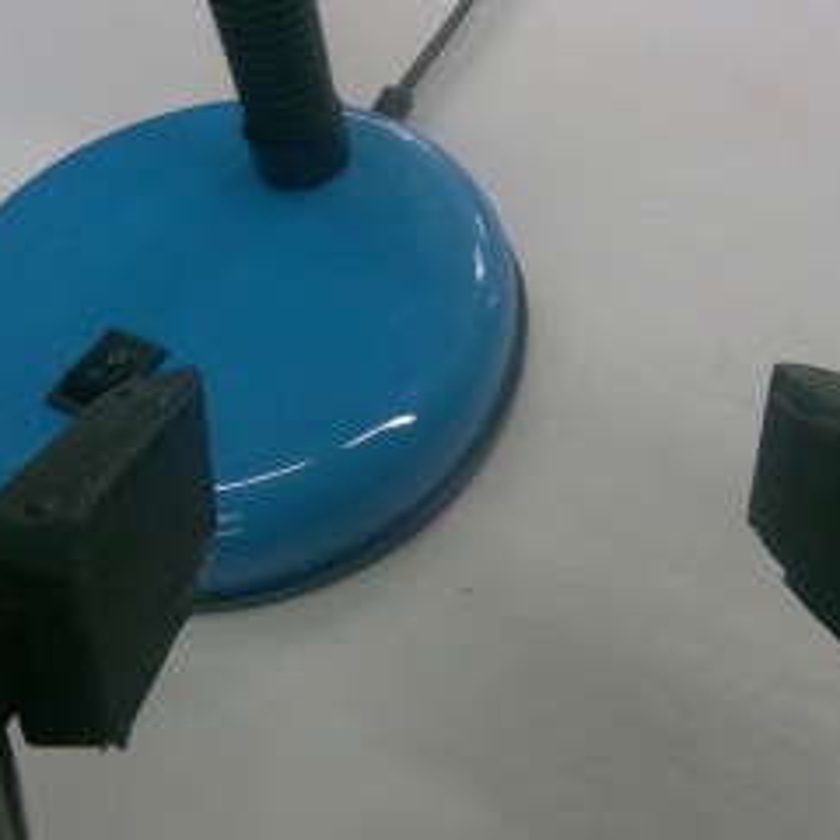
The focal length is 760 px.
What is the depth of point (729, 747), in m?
0.133
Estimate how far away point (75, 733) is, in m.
0.070
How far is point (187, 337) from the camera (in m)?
0.160
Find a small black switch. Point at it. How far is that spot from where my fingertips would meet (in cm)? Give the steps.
Where the fingertips would meet: pixel (489, 463), depth ≈ 11.2 cm
Small black switch: pixel (124, 358), depth ≈ 15.6 cm
Forward = object depth - fingertip depth = 15.6 - 11.2 = 4.4 cm
Right of the fingertips ≈ -7.2 cm
Down from the fingertips ≈ -1.9 cm
Distance = sqrt(forward^2 + right^2 + down^2) = sqrt(4.4^2 + (-7.2)^2 + (-1.9)^2) = 8.6 cm
